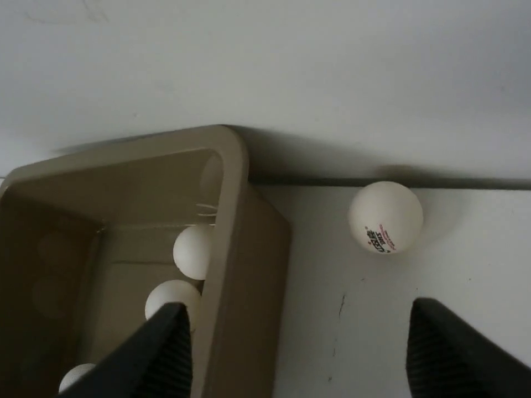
- Across, is the white table tennis ball at column 384, row 208 bigger than 0.072 m? Write 1 for yes and 0 for no.
- 0
- Need depth of the taupe-brown bin from the camera.
- Approx. 0.45 m
- Compute the depth of the white table tennis ball at column 384, row 208 in camera coordinates.
- Approx. 0.26 m
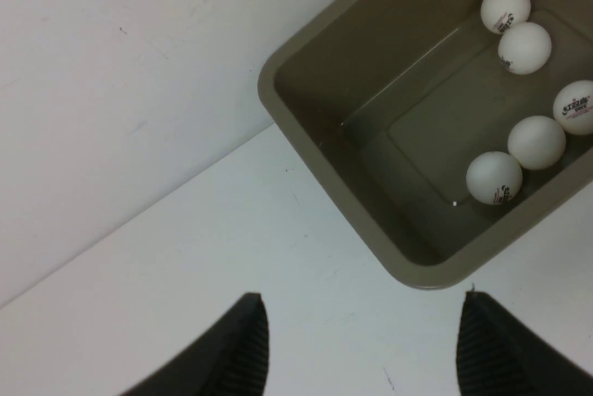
- Need depth of the white table tennis ball at column 494, row 174 from the camera.
- Approx. 0.36 m
- Compute the depth of the taupe-brown bin in camera coordinates.
- Approx. 0.44 m
